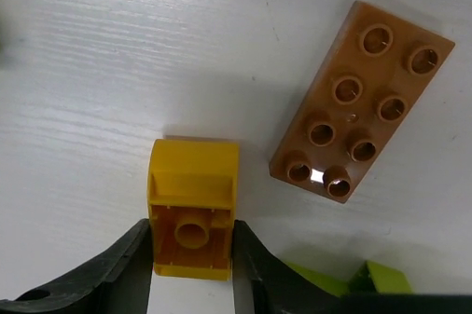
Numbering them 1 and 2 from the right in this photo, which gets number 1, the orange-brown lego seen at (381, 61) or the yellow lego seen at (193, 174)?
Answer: The orange-brown lego.
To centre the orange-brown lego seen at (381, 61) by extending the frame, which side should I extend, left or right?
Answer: Right.
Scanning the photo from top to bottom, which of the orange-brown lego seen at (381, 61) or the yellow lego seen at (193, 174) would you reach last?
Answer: The yellow lego.
